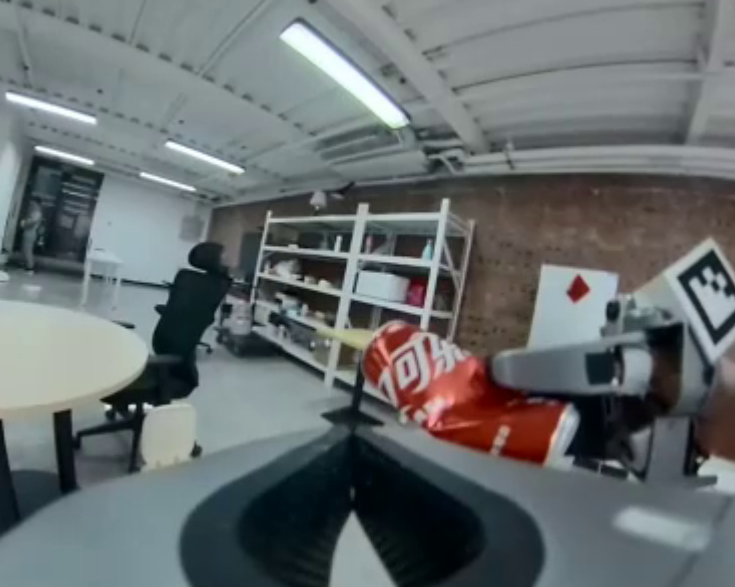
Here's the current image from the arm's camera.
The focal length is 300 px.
- Camera-to-bin near 169,433 range, in feet? Just the number.
= 2.6
- Can you tell how far the can near 469,387 is from the camera, in feet? Just the number.
= 0.6
- depth of the spot at 377,171
Use feet. Just the number.
= 11.4
